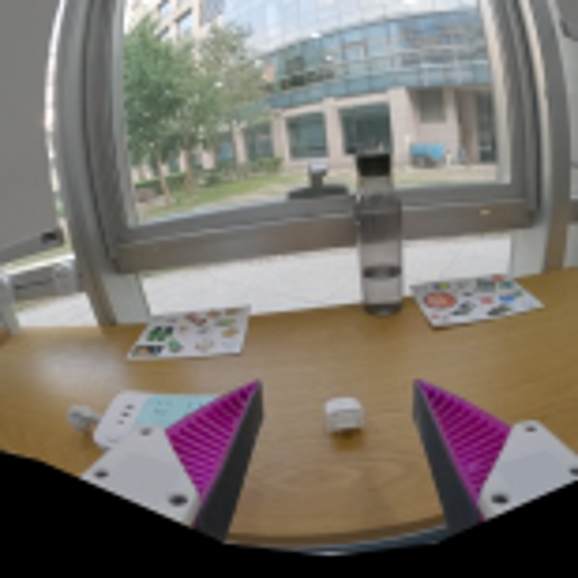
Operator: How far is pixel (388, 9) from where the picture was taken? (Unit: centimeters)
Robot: 44 cm
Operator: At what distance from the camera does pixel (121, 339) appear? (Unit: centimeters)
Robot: 57 cm
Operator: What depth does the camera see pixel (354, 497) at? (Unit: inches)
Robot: 10 in
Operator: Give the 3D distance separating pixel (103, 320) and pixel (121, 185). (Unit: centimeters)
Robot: 29 cm
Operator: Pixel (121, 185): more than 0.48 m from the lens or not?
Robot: yes
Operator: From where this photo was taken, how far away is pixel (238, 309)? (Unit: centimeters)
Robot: 61 cm
